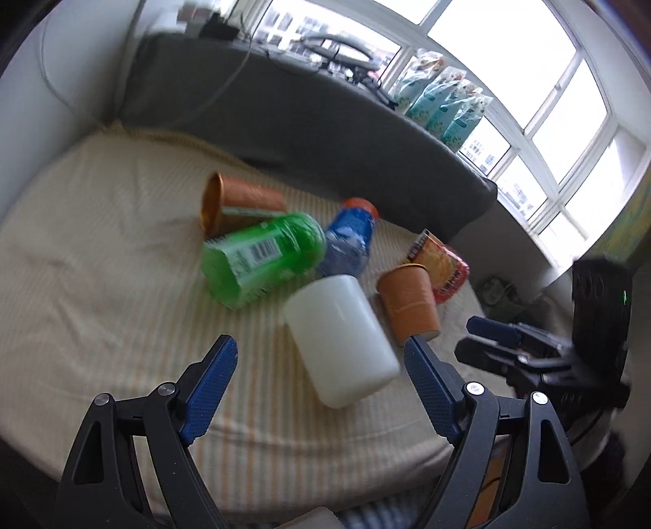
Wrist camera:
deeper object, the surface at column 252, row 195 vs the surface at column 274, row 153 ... the surface at column 274, row 153
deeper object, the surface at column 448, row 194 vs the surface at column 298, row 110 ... the surface at column 448, row 194
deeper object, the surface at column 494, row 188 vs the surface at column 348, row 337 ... the surface at column 494, row 188
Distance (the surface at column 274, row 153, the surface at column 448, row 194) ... 15.1 in
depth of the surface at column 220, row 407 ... 6.3 in
